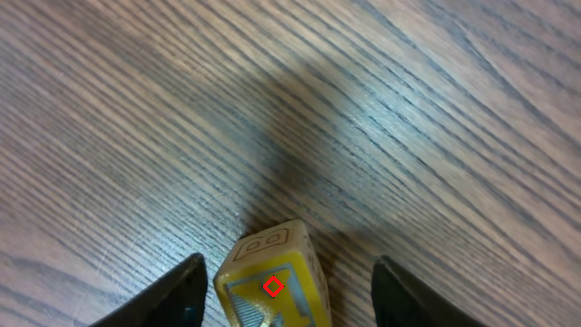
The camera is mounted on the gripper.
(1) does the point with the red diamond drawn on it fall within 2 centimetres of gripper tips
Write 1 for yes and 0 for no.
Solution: 1
